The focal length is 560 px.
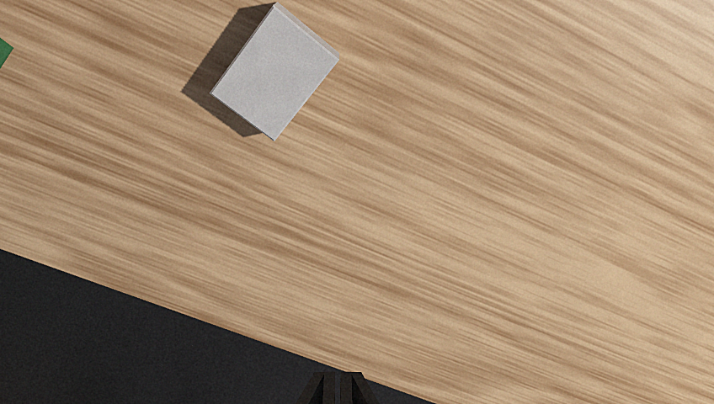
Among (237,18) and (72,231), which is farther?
(72,231)

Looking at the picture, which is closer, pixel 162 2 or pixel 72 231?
pixel 162 2

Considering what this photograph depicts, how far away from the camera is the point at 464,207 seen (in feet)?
1.335

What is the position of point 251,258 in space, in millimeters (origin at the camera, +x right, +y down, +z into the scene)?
(-80, 43, 419)

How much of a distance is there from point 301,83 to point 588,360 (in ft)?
1.094

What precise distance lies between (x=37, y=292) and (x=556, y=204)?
56.54 inches

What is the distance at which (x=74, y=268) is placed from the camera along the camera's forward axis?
0.418 metres

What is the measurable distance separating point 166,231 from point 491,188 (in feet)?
0.785

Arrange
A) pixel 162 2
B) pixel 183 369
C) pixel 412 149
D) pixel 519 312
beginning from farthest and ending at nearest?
pixel 183 369 → pixel 519 312 → pixel 412 149 → pixel 162 2

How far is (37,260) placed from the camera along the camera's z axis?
41.4 cm

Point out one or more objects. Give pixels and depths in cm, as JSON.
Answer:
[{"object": "block", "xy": [275, 71], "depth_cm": 33.7}]

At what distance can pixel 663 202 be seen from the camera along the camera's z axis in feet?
1.345

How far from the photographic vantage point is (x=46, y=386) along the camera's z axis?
156.3 centimetres

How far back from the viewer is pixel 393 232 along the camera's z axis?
41.4cm

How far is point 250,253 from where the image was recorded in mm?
417

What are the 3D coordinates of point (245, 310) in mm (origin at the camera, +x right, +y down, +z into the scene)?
(-88, 86, 438)

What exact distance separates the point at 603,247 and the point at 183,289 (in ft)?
1.062

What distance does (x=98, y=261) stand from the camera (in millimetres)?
416
